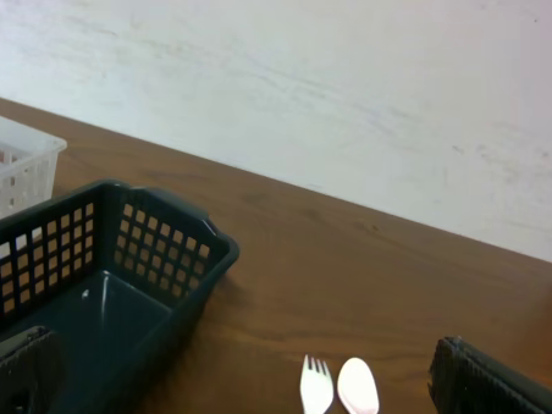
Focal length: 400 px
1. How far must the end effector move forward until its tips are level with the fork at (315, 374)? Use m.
0.166m
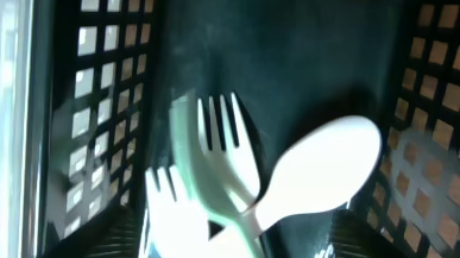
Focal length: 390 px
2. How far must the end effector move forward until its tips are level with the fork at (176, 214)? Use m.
0.057m
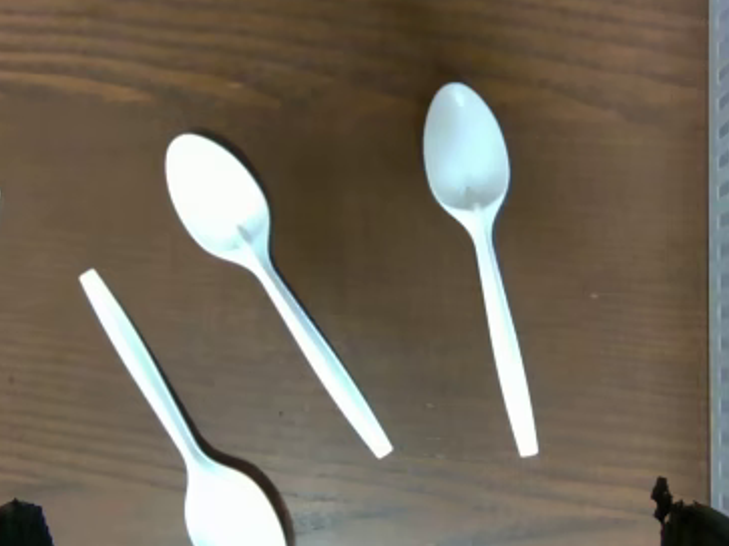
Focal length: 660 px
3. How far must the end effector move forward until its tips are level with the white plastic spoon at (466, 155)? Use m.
0.224m
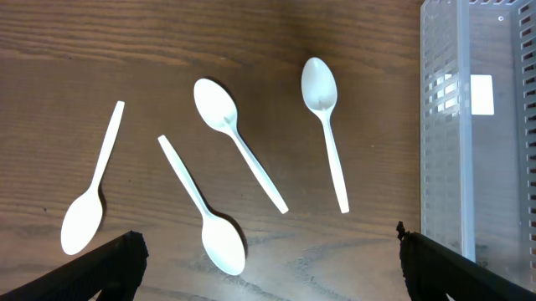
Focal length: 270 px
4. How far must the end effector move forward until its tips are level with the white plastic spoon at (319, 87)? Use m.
0.224m
